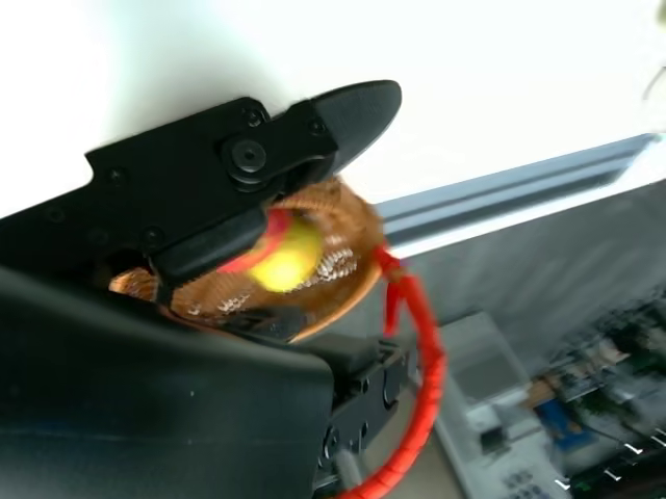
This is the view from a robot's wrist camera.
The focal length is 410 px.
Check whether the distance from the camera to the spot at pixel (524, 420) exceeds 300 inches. No
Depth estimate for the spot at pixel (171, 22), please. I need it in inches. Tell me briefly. In this image, the depth of the spot at pixel (171, 22) is roughly 8.2 inches.
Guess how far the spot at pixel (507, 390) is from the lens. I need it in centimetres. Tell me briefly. From the lens, the spot at pixel (507, 390) is about 242.1 centimetres away.
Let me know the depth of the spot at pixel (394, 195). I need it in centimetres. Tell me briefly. The spot at pixel (394, 195) appears at a camera distance of 37.1 centimetres.
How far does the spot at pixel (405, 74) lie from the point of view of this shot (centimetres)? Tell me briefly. The spot at pixel (405, 74) has a depth from the camera of 28.8 centimetres.
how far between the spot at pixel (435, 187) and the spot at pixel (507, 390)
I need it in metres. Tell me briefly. Between the spot at pixel (435, 187) and the spot at pixel (507, 390), the distance is 2.403 metres.
